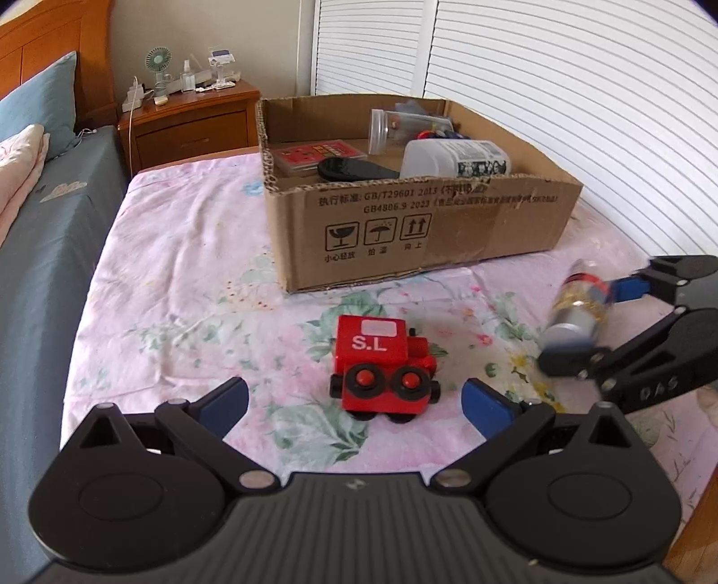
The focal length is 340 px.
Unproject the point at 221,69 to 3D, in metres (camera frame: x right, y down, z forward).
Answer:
(-0.487, -0.839, 0.922)

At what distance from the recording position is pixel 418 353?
165 mm

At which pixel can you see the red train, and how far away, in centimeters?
(384, 364), 15.6 centimeters

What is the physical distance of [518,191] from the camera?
20.4 centimetres

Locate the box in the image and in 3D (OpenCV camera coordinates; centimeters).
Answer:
[422, 229], at (4.3, -4.6, 20.7)

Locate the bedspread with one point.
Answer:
(180, 279)

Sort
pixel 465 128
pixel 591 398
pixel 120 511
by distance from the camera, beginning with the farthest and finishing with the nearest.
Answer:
pixel 465 128 > pixel 591 398 > pixel 120 511

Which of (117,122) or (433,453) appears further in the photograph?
(117,122)

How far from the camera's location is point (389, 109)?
0.37 m

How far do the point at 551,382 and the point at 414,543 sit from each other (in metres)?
0.18

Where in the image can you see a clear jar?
(391,130)

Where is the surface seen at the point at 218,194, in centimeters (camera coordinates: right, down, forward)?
(-13.6, -10.6, 30.1)

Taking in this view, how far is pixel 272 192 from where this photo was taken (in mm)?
161

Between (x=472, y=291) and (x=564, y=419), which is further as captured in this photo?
(x=472, y=291)

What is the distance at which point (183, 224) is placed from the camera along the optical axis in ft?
0.87

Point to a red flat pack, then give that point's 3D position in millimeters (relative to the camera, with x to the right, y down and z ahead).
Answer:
[319,155], at (-36, -145, 309)

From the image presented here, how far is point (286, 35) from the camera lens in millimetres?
1067

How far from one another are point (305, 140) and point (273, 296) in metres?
0.24

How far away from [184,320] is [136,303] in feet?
0.15

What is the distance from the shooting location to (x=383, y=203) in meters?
0.18

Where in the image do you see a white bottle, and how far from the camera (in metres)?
(453, 158), 0.215 metres

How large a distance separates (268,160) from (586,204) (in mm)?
537

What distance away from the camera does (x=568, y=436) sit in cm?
7.6
